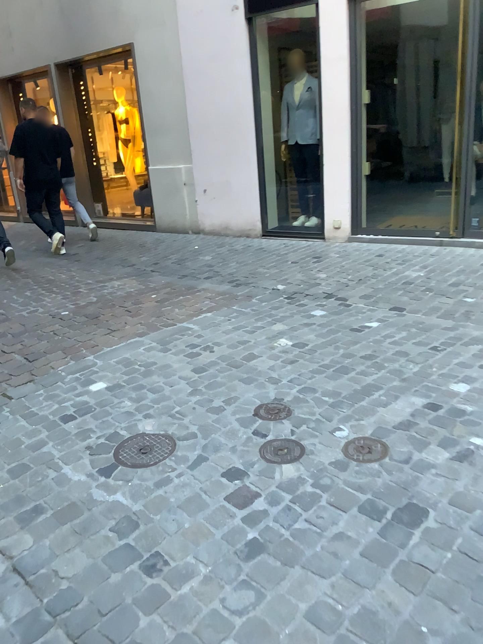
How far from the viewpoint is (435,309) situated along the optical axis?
3600 mm

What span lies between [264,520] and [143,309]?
8.18ft

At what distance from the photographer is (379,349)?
2.99 meters

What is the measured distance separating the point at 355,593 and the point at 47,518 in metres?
1.06

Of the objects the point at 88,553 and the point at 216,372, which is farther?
the point at 216,372

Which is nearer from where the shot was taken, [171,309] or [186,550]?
[186,550]

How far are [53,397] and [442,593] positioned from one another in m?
2.00

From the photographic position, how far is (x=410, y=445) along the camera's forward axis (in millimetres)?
2078

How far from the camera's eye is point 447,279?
425 centimetres

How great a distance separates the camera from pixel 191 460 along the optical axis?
2109 millimetres

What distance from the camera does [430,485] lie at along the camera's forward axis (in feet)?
6.07

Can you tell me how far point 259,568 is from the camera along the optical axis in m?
1.57

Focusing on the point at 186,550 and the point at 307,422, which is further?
the point at 307,422

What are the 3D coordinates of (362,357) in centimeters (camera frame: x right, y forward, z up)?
(66, 291, -23)

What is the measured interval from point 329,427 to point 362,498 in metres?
0.46

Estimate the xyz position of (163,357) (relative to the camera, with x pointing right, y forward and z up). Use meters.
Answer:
(-0.45, 3.11, -0.25)

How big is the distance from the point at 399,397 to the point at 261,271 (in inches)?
103

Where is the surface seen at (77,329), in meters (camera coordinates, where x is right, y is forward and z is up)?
(-1.12, 3.69, -0.10)

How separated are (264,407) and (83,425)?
0.83m

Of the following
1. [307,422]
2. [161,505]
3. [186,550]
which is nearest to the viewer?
[186,550]

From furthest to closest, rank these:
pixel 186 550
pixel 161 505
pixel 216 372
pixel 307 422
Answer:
pixel 216 372, pixel 307 422, pixel 161 505, pixel 186 550

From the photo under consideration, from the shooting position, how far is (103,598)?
1527 millimetres

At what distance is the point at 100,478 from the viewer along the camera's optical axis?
6.72ft
